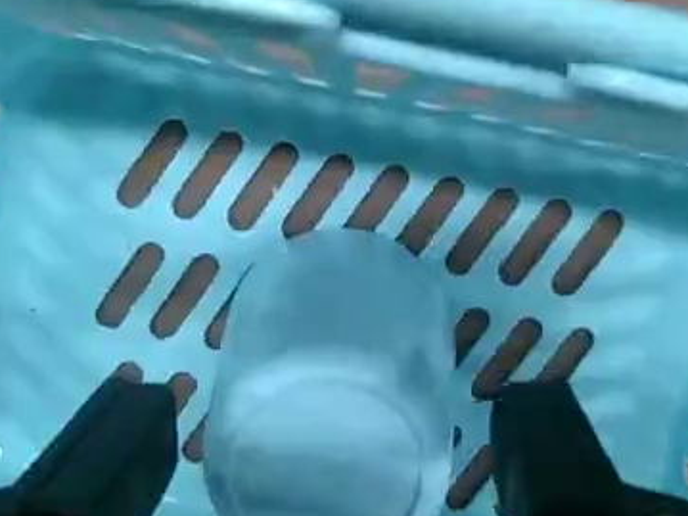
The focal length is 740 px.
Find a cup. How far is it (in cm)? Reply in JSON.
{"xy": [330, 409], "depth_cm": 15.8}
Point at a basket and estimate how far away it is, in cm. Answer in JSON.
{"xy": [401, 12], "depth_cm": 9.0}
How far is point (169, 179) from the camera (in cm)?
23.9
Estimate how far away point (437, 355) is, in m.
0.191
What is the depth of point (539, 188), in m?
0.243
